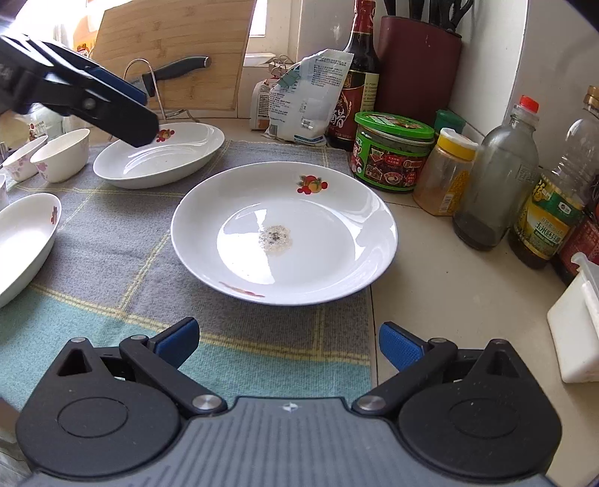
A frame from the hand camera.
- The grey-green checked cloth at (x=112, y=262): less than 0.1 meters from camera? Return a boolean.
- False
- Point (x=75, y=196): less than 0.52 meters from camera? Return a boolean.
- True
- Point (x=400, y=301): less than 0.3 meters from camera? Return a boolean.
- True
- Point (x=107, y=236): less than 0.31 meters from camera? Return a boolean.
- True
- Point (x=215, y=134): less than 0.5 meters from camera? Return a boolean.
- True
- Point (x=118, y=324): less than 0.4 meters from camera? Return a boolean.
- True
